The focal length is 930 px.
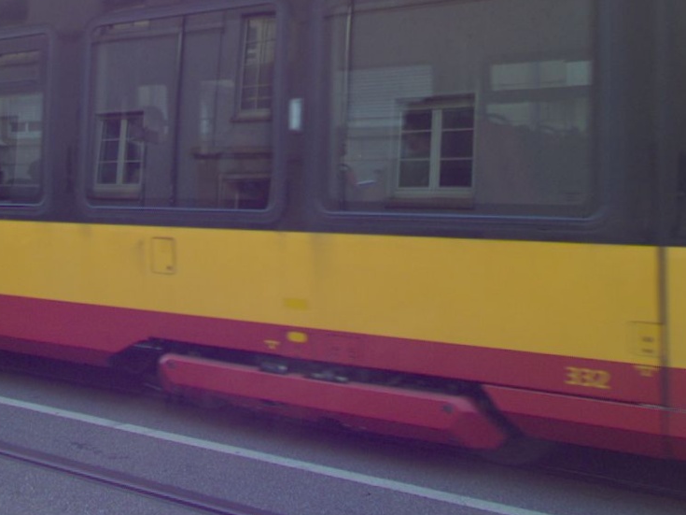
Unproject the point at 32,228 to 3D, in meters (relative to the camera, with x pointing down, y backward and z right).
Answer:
(-0.17, -6.04, -2.08)

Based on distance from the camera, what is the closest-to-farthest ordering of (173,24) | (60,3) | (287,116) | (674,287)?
(674,287) < (173,24) < (60,3) < (287,116)

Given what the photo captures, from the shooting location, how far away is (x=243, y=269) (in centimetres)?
531

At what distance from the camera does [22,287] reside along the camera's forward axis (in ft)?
20.0

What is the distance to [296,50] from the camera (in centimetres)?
776

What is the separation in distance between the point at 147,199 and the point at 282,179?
933 mm

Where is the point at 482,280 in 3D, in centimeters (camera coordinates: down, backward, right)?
(10, -472, 63)

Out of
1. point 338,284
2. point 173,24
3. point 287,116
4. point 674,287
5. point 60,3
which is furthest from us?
point 287,116

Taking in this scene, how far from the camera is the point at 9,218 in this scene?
20.9ft

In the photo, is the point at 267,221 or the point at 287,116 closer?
the point at 267,221

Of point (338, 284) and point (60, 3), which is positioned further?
point (60, 3)

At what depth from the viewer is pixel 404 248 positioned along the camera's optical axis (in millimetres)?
4866

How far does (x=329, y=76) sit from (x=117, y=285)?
114 inches

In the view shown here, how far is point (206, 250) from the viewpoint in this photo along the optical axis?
5.39 meters

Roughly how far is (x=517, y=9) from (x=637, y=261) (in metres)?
2.94

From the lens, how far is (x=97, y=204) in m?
5.81

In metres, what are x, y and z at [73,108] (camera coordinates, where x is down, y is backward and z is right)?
(-0.93, -5.87, -1.76)

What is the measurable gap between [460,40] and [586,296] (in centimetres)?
132

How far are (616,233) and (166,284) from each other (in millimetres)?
2487

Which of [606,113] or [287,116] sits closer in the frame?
[606,113]

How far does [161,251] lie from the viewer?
5.57 m

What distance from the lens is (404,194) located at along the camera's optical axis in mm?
4880

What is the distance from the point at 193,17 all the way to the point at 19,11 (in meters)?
1.55
